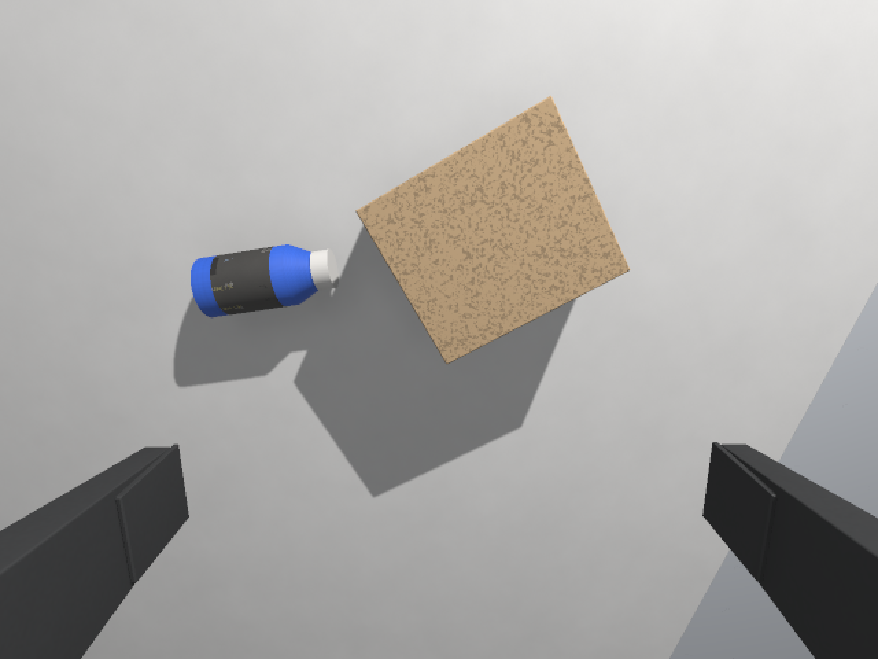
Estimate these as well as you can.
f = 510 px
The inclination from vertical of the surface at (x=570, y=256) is 90 deg.
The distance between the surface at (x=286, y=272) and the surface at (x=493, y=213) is 15.7 cm.
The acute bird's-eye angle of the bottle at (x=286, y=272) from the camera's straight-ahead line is 78 deg.
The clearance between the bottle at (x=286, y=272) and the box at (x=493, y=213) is 4.4 cm.
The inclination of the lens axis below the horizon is 72 deg.
